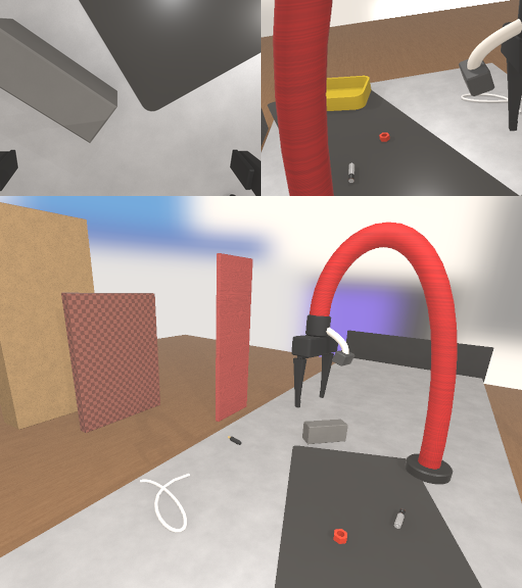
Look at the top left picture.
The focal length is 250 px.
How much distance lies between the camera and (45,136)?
230 mm

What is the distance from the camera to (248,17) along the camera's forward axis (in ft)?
0.680

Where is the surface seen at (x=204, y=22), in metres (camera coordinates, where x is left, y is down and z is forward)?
(-0.062, -0.063, 0.207)

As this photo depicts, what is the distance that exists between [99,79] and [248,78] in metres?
0.135

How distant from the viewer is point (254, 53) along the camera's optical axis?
0.217 meters

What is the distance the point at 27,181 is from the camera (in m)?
0.243

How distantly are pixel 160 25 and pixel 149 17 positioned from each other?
0.039 ft

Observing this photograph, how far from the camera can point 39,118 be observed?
8.86 inches

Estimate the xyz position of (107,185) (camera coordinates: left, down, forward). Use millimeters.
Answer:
(23, 88, 249)

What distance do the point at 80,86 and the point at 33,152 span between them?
0.104 m

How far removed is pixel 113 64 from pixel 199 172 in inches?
5.50

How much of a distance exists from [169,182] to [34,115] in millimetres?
147

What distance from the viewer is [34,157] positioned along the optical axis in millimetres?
236

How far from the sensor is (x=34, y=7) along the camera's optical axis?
198mm

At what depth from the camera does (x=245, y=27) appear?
0.688 feet

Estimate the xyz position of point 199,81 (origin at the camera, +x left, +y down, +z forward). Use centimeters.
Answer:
(-6.2, -1.5, 22.1)

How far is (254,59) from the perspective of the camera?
219mm
